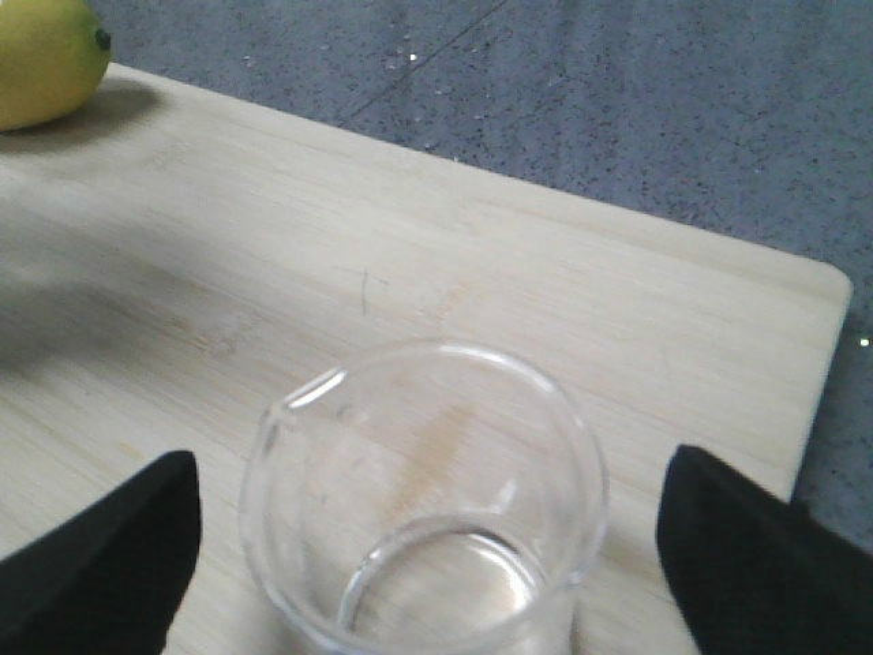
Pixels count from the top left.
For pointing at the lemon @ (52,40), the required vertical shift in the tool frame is up.
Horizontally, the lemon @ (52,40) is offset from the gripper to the left.
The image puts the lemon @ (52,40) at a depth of 0.256 meters.
